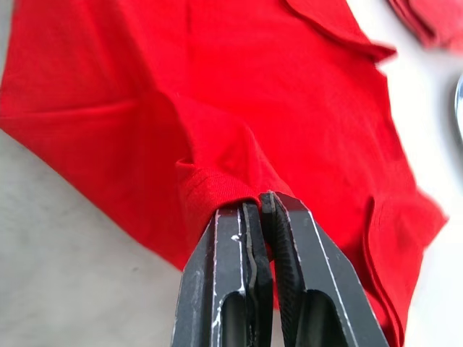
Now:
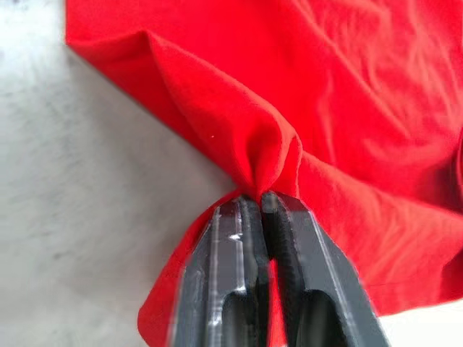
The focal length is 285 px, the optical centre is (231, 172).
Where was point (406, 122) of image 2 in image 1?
hidden
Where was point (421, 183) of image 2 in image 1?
hidden
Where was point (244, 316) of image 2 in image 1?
on the gripper
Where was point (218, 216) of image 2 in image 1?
on the gripper
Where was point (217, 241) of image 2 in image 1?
on the gripper
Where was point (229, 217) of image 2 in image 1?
on the gripper
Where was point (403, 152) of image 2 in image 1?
hidden
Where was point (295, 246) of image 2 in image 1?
on the gripper
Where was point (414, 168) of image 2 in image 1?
hidden
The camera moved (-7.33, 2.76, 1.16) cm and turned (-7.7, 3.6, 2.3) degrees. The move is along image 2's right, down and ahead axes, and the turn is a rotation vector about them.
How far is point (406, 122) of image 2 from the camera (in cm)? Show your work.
In image 1: hidden, so can't triangulate
Estimated depth ≈ 16.0 cm
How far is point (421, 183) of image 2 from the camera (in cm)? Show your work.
In image 1: hidden, so can't triangulate
Estimated depth ≈ 16.0 cm
